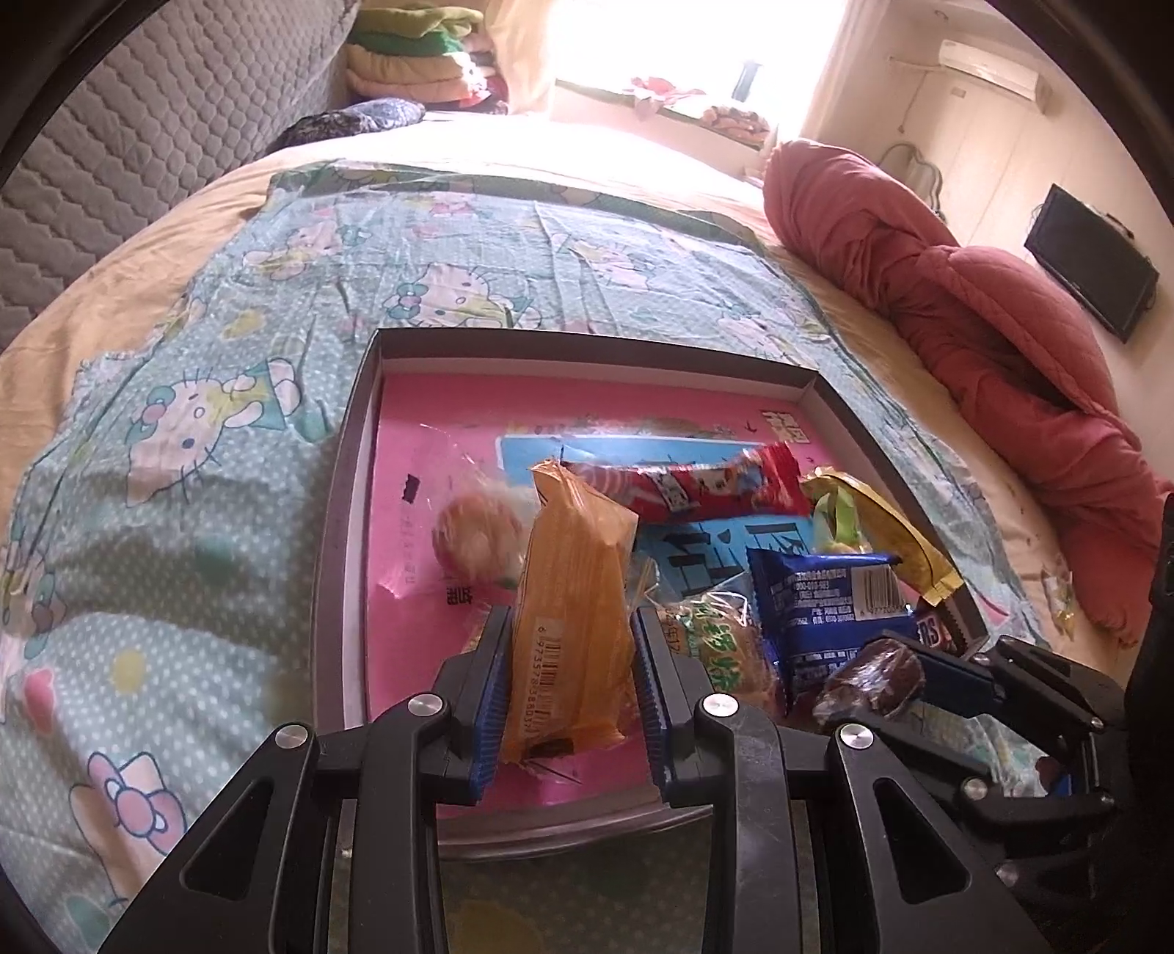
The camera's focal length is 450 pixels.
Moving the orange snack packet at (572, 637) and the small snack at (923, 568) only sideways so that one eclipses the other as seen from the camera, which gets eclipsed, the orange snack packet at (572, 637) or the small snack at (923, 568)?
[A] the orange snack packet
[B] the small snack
B
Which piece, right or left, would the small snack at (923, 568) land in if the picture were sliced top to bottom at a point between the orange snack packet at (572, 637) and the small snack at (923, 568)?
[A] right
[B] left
A
